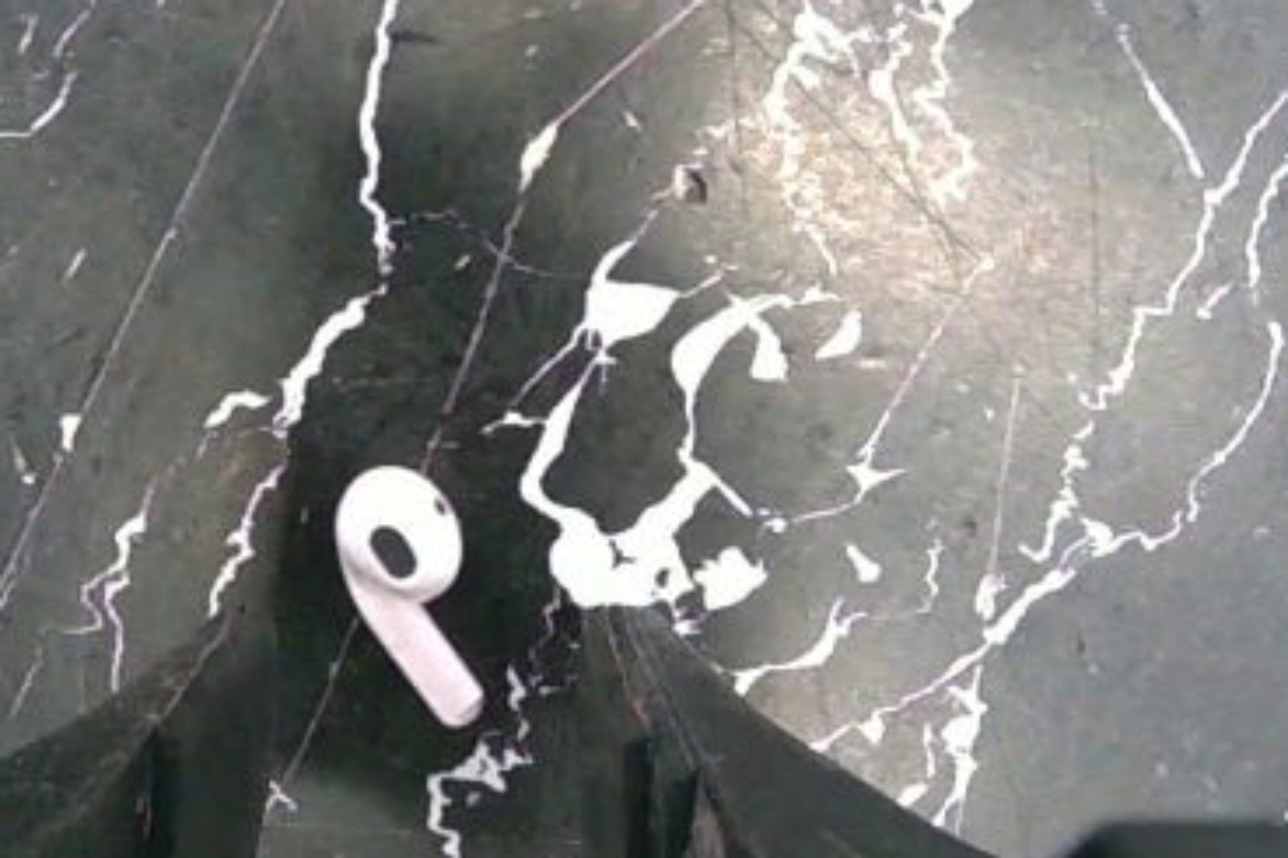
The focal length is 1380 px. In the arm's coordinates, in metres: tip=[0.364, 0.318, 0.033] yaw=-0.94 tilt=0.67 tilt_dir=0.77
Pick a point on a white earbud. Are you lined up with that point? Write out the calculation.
White earbud: at (404, 576)
Going straight down, the gripper lands at: (435, 606)
Error right in the picture ≈ -0.004 m
Error up in the picture ≈ 0.003 m
Picture right, in the arm's axes = (cos(yaw), sin(yaw)) = (cos(-0.94), sin(-0.94)) = (0.590, -0.808)
Picture up, in the arm's axes = (-sin(yaw), cos(yaw)) = (0.808, 0.590)
Move = error right × picture right + error up × picture up = -0.004 × (0.590, -0.808) + 0.003 × (0.808, 0.590) = (0.000, 0.005) m
Target = tip + move = (0.364, 0.318) + (0.000, 0.005) = (0.364, 0.323) m
Distance to move = √(0.000² + 0.005²) = 0.005 m
Lined up (within 0.02 m)? 0.005 < 0.02, so yes
